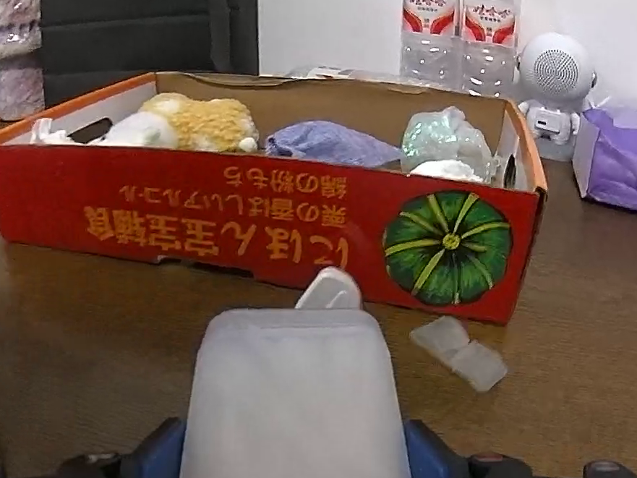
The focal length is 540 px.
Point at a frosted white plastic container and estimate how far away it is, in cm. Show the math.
Pixel: (294, 434)
Opposite edges: (184, 445), (404, 443)
Size in the image = sqrt((404 - 184)^2 + (445 - 443)^2) = 220 px
True size: about 4.9 cm
Depth = focal length * true size / size in the image = 540 * 4.9 / 220 = 12.0 cm
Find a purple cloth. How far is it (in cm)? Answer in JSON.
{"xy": [331, 144], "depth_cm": 35.8}
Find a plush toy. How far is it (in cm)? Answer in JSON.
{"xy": [192, 118], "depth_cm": 40.2}
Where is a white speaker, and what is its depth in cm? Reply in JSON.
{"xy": [554, 79], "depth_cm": 46.2}
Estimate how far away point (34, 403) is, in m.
0.204
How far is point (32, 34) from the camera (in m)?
0.578
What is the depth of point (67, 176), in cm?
27.9
